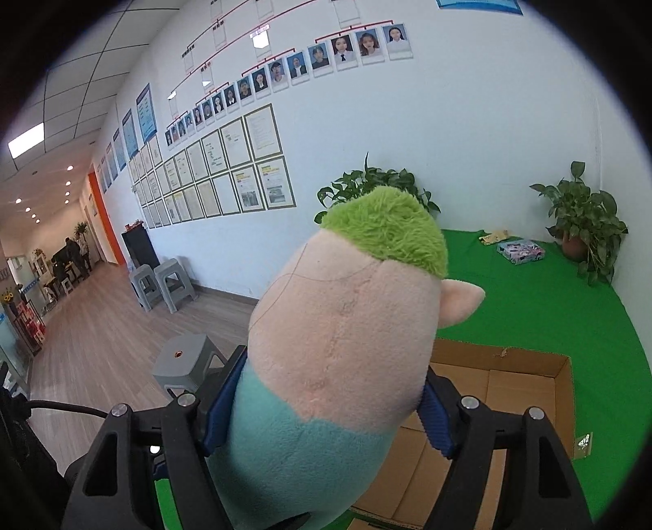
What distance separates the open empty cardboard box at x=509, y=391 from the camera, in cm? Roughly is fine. Approximately 36 cm.
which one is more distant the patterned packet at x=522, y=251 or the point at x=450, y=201 The point at x=450, y=201, by depth.
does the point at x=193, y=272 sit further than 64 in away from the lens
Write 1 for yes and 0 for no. 1
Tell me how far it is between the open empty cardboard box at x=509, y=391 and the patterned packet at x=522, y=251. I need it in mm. Roughly 629 mm in a straight line.
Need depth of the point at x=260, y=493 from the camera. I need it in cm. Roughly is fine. It's 6 cm away.
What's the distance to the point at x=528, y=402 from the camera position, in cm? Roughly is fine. It's 33 cm away.
